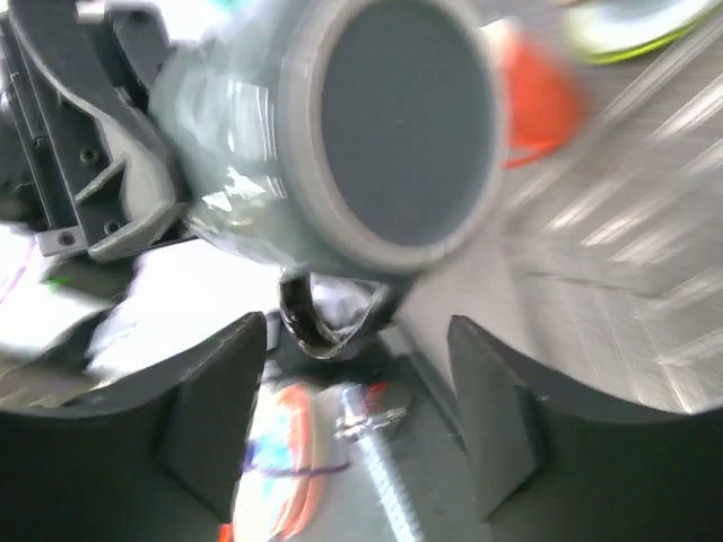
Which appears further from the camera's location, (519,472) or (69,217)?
(69,217)

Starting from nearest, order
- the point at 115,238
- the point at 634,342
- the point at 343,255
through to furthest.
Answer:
the point at 343,255, the point at 115,238, the point at 634,342

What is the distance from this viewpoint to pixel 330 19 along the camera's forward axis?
0.108 metres

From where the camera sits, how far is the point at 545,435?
0.071m

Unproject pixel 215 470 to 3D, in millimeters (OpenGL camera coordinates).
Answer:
(-33, -45, -99)

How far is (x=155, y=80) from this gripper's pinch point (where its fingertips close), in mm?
127

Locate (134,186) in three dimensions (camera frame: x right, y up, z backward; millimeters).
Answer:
(-81, 30, -156)

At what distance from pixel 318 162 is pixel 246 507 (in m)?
0.716

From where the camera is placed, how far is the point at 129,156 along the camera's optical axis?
15.1 centimetres

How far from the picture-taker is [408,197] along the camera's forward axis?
125 mm

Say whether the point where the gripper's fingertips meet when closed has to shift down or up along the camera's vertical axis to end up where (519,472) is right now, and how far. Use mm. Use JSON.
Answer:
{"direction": "down", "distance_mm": 20}

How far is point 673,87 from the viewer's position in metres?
0.297

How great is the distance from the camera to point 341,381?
1.729 feet

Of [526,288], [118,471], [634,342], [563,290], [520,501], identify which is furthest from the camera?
[526,288]

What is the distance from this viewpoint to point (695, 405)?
24.2 centimetres

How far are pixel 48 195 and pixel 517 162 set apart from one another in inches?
14.43

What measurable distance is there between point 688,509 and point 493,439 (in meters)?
0.055

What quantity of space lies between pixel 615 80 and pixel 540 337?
0.679ft

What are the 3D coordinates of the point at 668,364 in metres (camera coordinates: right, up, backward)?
(0.181, -0.055, -0.259)

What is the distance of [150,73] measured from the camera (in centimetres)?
18.1

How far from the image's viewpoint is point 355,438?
0.544 meters

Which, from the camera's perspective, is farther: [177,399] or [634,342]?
[634,342]

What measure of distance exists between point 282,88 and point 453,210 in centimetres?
5.9

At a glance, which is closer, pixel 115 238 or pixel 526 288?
pixel 115 238

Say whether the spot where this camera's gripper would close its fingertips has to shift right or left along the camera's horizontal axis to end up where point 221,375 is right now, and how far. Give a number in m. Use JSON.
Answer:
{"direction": "left", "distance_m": 0.030}

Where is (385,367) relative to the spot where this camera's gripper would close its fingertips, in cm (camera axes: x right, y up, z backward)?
(2.9, -9.7, -37.5)

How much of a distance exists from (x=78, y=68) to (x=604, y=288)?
32.2 centimetres
